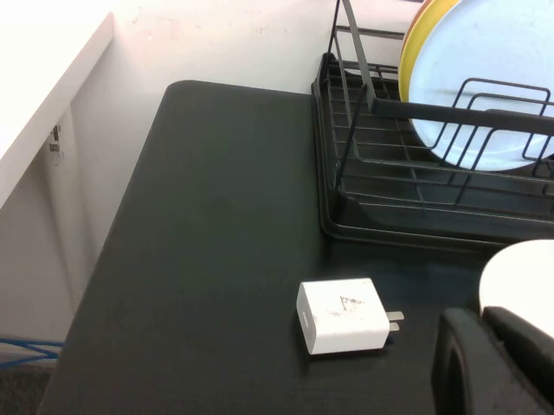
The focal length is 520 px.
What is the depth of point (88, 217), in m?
0.88
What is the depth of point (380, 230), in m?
0.46
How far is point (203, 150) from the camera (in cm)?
55.3
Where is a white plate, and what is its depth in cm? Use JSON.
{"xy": [491, 39], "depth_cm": 46.8}
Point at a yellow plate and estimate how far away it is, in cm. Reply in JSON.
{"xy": [431, 12], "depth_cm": 48.1}
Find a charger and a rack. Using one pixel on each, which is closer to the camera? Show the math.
Charger: at (343, 316), depth ≈ 35.8 cm
Rack: at (387, 192), depth ≈ 50.1 cm
Depths: 35.8 < 50.1
Closer to the camera: charger
